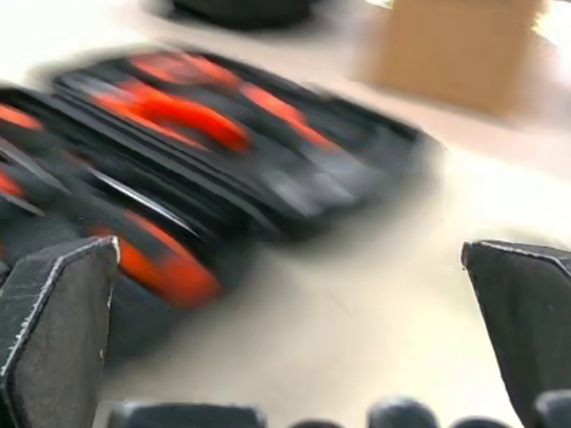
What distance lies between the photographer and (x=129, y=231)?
20.2cm

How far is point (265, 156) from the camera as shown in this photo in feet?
0.960

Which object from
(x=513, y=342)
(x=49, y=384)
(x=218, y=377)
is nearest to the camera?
(x=49, y=384)

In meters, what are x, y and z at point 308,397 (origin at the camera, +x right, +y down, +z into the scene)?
(0.008, 0.062, 0.189)

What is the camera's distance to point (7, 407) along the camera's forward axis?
5.8 centimetres

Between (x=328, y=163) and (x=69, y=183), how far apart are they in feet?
0.423

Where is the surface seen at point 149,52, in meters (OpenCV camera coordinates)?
(-0.099, -0.118, 0.410)

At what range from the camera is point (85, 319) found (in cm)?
8.2

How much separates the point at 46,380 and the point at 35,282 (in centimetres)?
1.3

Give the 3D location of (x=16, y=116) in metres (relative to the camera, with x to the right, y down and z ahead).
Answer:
(-0.141, -0.051, 0.289)

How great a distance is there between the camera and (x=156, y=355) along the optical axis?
0.204 meters

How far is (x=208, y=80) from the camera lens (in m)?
0.376

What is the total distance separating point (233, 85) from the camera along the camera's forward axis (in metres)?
0.372

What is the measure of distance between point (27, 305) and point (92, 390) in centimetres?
2.1

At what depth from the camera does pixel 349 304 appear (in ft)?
0.761

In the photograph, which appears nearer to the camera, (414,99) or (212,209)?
(212,209)

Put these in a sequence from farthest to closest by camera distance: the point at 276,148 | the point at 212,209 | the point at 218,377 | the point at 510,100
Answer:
1. the point at 510,100
2. the point at 276,148
3. the point at 212,209
4. the point at 218,377

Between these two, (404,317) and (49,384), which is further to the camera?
(404,317)

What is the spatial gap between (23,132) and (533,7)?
0.343 meters

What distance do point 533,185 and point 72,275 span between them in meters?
0.324

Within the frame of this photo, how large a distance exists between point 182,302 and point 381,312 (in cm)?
8.0

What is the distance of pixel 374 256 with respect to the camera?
263 millimetres

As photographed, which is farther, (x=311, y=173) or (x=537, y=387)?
(x=311, y=173)
